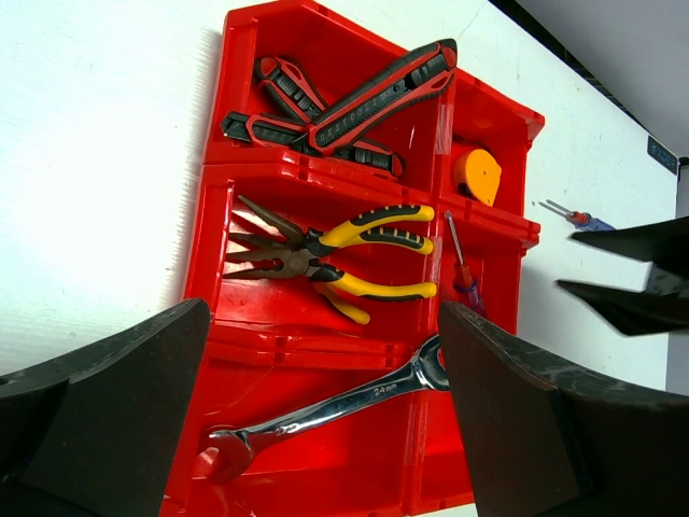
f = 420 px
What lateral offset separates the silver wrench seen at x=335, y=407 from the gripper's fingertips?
right: 0.4 centimetres
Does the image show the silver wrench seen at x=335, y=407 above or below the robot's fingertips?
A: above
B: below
B
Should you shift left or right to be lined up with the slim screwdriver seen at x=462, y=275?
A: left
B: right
B
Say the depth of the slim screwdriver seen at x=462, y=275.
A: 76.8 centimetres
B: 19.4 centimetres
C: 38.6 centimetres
C
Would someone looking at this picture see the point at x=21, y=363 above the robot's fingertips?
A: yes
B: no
B
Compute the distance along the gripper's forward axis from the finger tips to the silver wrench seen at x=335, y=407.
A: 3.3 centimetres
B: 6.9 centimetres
A
